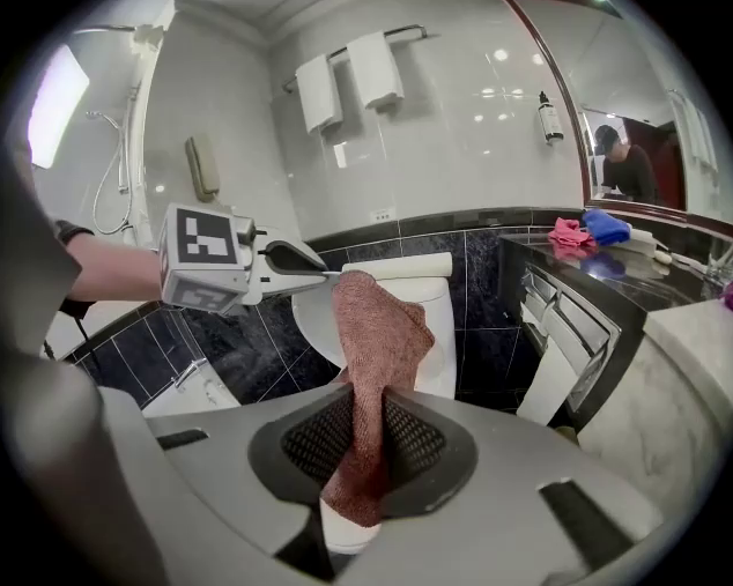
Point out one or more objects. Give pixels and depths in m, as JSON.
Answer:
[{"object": "pinkish-brown cloth", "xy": [374, 333], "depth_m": 0.105}, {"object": "tank", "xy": [398, 269], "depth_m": 0.606}]

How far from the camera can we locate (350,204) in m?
0.63

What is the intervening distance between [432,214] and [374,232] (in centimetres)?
22.5

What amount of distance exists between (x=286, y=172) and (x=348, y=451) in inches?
36.75

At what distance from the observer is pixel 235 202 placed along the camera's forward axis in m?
0.47

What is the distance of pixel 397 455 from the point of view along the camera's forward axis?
0.07 meters

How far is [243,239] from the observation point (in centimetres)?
15.6

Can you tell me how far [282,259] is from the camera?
0.22 meters

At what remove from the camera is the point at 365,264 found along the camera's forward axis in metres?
0.66

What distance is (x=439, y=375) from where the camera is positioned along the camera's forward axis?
530 mm

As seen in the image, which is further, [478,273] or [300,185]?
[300,185]

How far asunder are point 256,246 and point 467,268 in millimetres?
630

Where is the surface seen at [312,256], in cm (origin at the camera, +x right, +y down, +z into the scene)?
(-7.8, -5.4, 24.4)

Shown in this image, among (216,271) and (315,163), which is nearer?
(216,271)

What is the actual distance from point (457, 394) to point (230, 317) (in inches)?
42.70

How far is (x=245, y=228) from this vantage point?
15.5cm

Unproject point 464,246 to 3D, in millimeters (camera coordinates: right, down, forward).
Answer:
(338, -162, 549)

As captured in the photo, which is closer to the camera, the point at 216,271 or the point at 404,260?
the point at 216,271
